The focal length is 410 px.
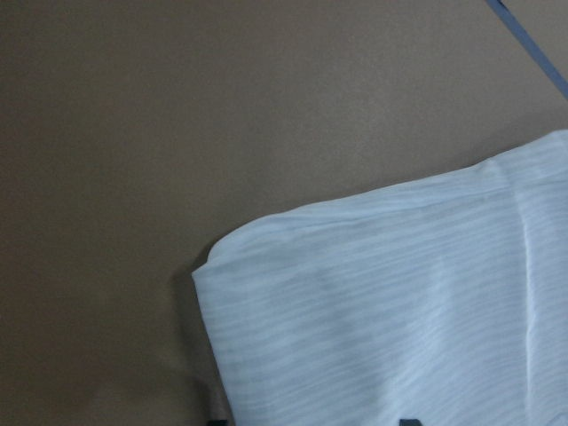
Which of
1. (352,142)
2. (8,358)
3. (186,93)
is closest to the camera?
(8,358)

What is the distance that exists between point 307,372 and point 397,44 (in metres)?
0.156

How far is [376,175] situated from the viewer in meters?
0.192

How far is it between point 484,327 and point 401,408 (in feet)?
0.205

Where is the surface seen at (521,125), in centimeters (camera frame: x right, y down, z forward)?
(13.8, -5.2, 24.0)

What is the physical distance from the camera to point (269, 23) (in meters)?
0.171

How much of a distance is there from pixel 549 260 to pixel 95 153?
0.235m

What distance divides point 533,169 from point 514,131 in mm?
26

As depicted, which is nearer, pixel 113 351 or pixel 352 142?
pixel 113 351

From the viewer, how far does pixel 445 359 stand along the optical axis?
7.62 inches

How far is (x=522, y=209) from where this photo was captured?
219 mm

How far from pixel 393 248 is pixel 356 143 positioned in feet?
0.165

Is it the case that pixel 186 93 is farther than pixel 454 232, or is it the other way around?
pixel 454 232

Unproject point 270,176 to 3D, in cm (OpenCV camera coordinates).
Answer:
(-0.6, -1.6, 16.8)

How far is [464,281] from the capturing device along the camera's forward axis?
200 millimetres

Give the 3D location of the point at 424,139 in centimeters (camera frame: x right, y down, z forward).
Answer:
(7.0, -3.8, 20.6)

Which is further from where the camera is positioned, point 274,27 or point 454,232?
point 454,232

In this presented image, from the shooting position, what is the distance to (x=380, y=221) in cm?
17.9

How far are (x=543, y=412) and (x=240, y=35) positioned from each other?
0.245 meters

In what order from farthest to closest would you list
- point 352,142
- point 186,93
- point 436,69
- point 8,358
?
point 436,69, point 352,142, point 186,93, point 8,358

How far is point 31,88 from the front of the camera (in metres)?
0.133

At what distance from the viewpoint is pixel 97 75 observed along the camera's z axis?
0.465 ft

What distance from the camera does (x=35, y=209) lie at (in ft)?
0.433
